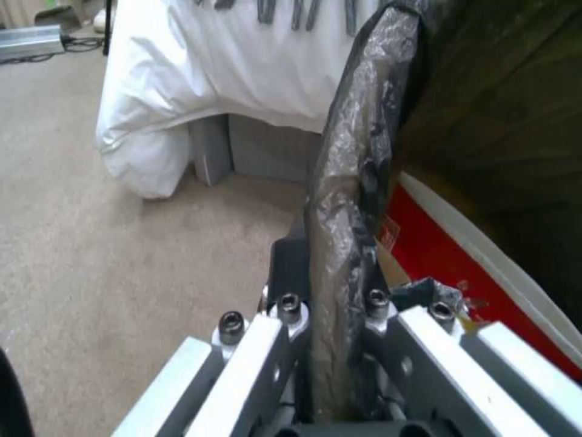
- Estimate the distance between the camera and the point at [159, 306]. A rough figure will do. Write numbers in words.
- Twenty-six inches.
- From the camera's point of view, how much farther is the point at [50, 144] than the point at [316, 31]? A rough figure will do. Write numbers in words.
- Seventeen inches.
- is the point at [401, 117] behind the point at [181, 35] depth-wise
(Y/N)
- N.
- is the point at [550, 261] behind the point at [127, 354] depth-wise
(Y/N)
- N.
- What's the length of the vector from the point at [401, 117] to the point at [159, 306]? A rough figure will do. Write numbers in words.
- Twenty-five inches.
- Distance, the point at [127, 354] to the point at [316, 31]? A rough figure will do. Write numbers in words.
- Twenty-three inches.
